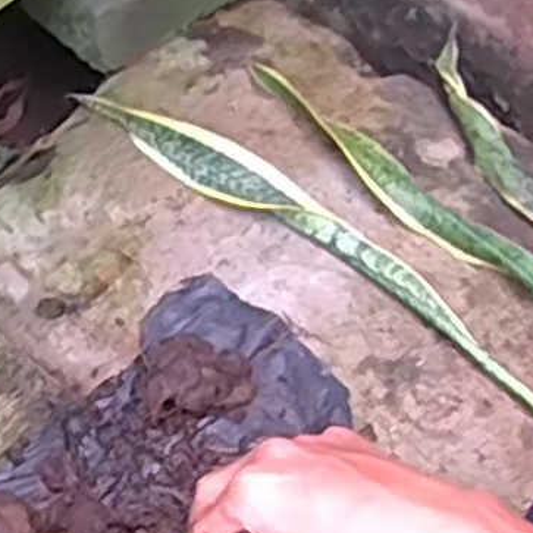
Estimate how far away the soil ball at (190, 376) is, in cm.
73.0
